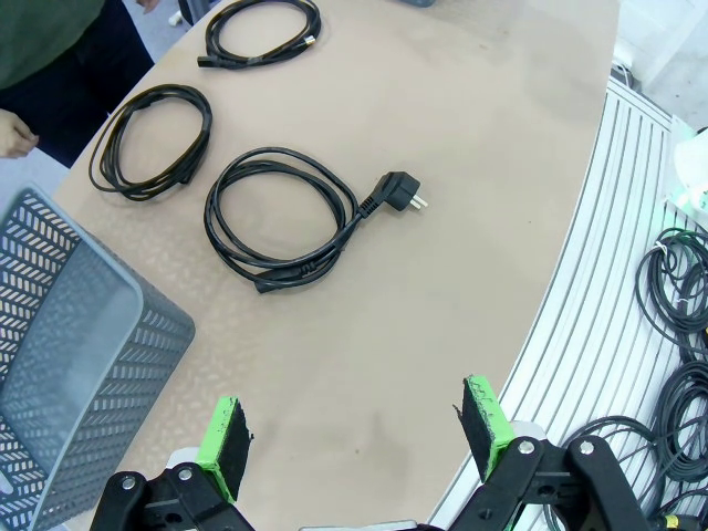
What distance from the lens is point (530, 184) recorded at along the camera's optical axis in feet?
1.391

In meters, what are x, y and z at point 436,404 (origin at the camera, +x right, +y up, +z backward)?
(0.080, -0.128, -0.366)

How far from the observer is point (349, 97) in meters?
0.455

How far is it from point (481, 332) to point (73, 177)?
0.543 m

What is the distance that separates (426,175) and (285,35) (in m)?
0.288

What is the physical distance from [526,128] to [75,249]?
573 millimetres

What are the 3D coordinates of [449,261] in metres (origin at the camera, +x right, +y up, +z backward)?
(0.099, 0.010, -0.402)

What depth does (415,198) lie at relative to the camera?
1.355 ft

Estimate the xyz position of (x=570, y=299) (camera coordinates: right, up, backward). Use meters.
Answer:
(0.323, -0.042, -0.536)

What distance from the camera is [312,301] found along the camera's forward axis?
0.393 meters

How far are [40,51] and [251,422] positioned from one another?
0.693 m

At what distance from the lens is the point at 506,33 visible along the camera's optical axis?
48.8 centimetres

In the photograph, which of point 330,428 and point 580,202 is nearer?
point 330,428

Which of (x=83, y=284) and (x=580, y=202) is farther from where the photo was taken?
(x=580, y=202)

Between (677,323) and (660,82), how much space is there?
66.8cm

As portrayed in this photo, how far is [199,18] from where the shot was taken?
1.327 meters

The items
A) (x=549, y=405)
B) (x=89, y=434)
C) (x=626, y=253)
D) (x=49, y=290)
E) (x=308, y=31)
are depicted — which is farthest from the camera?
(x=626, y=253)

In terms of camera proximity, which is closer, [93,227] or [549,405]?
[93,227]

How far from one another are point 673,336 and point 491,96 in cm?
49.3

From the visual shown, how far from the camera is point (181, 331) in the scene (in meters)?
0.352

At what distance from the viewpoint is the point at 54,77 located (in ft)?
1.752

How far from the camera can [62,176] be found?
1.381 metres

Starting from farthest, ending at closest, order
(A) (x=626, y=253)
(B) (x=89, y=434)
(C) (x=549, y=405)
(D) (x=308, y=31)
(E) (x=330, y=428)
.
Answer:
1. (A) (x=626, y=253)
2. (C) (x=549, y=405)
3. (D) (x=308, y=31)
4. (E) (x=330, y=428)
5. (B) (x=89, y=434)
